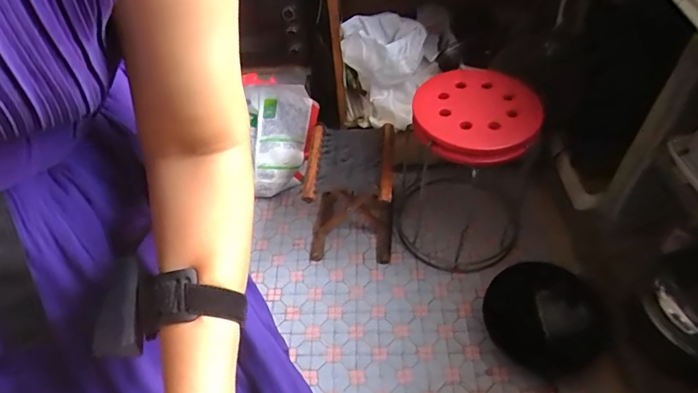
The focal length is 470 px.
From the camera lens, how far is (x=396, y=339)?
4.023 ft

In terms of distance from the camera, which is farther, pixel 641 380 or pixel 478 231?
pixel 478 231

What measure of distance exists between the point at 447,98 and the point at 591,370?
0.716 meters

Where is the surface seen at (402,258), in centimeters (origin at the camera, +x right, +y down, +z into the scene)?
(15.7, 18.3, 138.0)

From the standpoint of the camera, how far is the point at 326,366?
3.986 feet

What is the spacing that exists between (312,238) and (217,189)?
3.624 ft

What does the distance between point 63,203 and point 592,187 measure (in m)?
1.265

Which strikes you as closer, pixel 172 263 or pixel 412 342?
pixel 172 263

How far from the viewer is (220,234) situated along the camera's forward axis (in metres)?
0.332

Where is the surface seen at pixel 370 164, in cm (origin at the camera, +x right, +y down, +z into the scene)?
(5.8, -8.6, 126.3)

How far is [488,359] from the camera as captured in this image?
3.886 ft

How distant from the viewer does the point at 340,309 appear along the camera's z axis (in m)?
1.304

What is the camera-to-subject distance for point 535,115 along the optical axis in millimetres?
1017

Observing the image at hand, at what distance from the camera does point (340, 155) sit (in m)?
1.342

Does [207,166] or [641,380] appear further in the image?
[641,380]

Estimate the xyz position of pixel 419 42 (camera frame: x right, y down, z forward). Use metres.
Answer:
(0.198, -0.437, 1.323)

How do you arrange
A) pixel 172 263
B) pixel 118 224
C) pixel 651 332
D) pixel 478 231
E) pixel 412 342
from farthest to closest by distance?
pixel 478 231, pixel 412 342, pixel 651 332, pixel 118 224, pixel 172 263

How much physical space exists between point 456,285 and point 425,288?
89mm

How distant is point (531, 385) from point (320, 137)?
0.834m

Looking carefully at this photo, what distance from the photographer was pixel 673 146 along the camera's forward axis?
0.912 meters

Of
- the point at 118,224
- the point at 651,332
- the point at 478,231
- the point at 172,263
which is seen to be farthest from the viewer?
the point at 478,231

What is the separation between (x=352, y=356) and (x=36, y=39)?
3.708ft

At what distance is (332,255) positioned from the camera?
1.408 m
